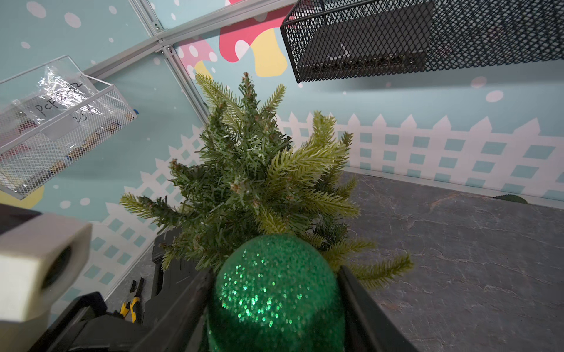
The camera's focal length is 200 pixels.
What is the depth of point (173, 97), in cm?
69.0
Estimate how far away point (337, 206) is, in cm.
16.9
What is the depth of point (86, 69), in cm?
49.6
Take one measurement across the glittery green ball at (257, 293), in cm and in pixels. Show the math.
Actual span ≈ 4.9 cm
Endpoints: (212, 293), (340, 293)
Span in pixels = 340 - 212 = 128 px
